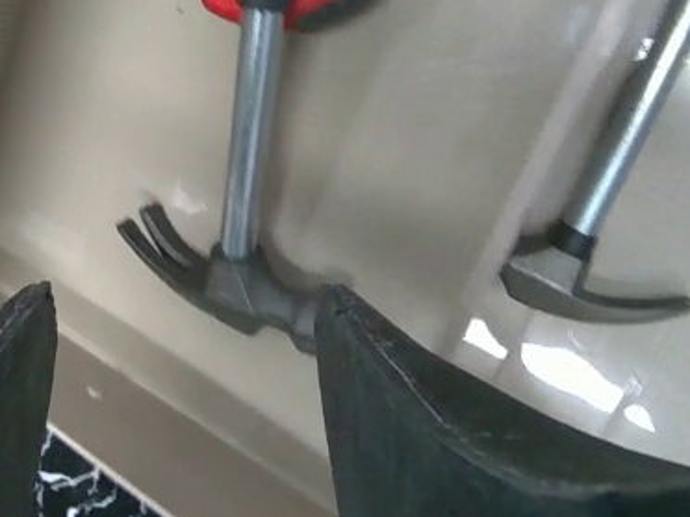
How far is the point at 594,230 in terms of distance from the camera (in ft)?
0.992

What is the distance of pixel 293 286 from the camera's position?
0.704ft

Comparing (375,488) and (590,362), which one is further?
(590,362)

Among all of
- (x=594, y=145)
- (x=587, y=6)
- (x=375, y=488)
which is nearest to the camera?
(x=375, y=488)

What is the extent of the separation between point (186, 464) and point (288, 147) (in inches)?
3.50

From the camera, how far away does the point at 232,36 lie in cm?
20.6

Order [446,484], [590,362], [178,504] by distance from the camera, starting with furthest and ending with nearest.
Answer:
1. [590,362]
2. [178,504]
3. [446,484]

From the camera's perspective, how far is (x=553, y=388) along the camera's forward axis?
0.328 meters

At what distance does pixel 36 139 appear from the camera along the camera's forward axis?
235 millimetres

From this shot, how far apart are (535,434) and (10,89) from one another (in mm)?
205

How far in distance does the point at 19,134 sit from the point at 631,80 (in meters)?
0.206

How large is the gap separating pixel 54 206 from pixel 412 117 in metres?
0.114

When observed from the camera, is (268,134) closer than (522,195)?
No

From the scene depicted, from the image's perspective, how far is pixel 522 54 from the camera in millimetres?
185

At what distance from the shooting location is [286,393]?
22.2 cm

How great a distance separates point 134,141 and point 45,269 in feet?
0.185

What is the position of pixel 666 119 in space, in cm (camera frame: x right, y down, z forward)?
(10.8, -4.9, 29.8)

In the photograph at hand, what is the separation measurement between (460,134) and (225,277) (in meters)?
0.069

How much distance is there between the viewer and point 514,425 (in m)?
0.088

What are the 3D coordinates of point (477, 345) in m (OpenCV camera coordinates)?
(0.050, 0.033, 0.333)

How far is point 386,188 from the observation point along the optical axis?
201 millimetres

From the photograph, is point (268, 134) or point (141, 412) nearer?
point (268, 134)

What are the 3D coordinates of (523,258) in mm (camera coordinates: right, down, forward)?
(62, -1, 306)
